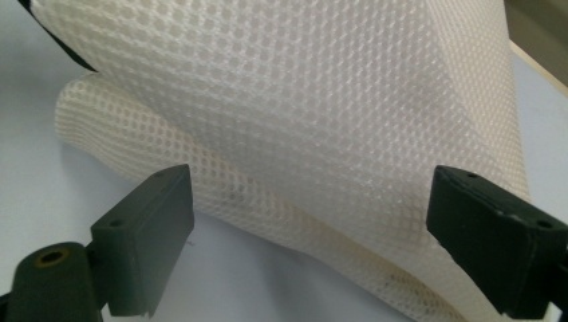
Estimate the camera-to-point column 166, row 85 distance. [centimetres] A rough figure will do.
roughly 9 cm
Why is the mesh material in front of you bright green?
It isn't green; the mesh material is a whitish, cream colour.
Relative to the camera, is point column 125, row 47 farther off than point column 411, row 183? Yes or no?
no
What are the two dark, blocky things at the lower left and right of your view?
They look like the fingers of my own gripper.
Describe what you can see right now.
A piece of pale, textured mesh fabric lies folded over itself on a light, bluish-grey surface. A bit of dark edging shows at the upper left, and two dark gripper fingers reach in from the lower left and right.
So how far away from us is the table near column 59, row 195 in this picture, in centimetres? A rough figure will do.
roughly 16 cm
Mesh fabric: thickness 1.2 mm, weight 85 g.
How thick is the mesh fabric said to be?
1.2 mm
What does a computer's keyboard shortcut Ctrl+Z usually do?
Undoes the last action
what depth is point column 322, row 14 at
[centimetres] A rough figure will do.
roughly 10 cm
